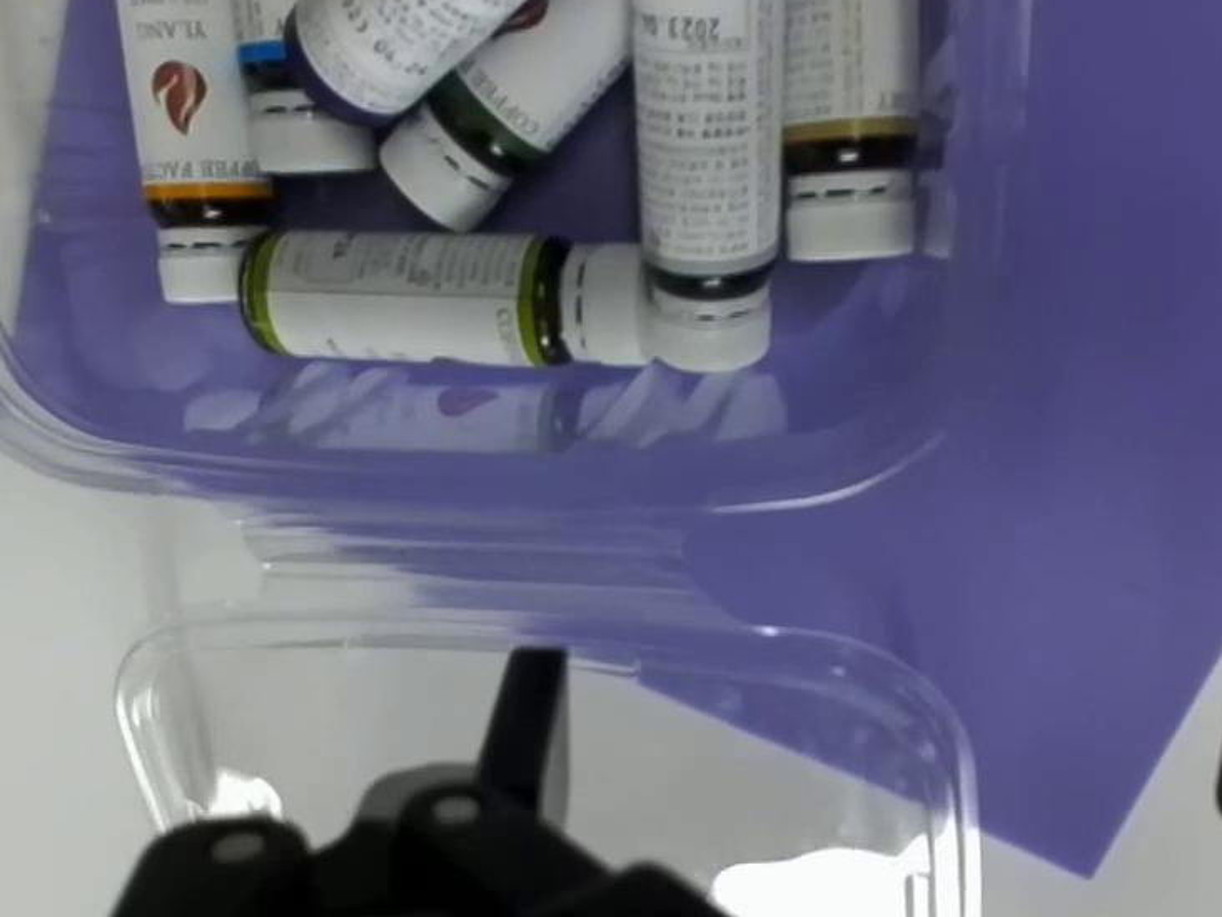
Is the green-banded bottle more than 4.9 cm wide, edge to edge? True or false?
False.
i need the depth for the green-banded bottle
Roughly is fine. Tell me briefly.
23 cm or so.
